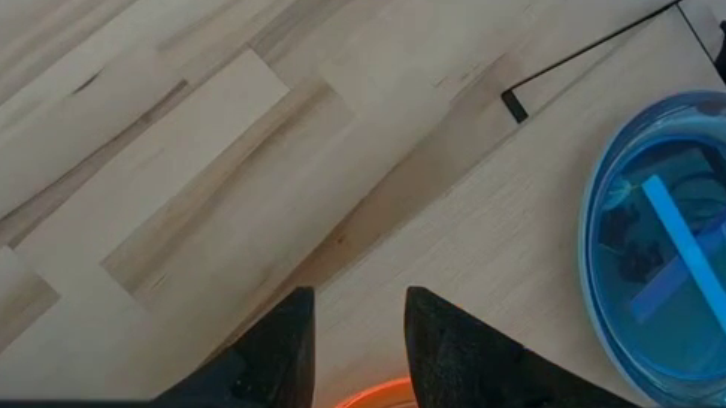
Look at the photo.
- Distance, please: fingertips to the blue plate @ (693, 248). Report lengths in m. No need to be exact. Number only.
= 0.22
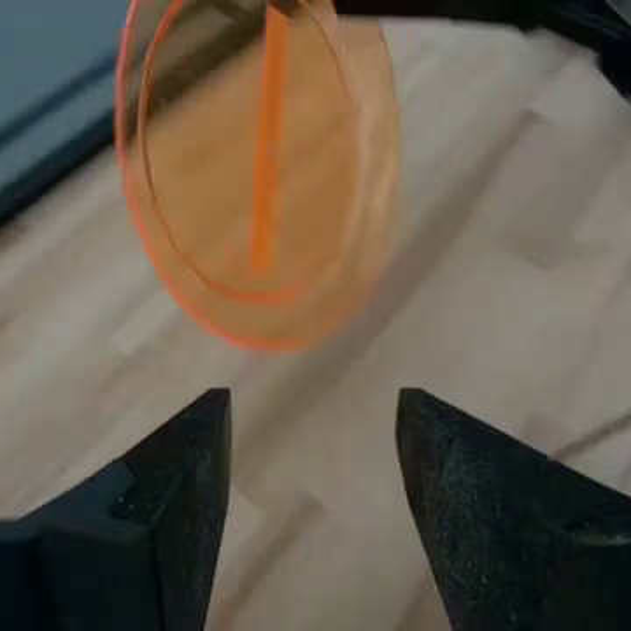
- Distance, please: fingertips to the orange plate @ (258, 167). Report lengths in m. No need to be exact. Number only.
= 0.14
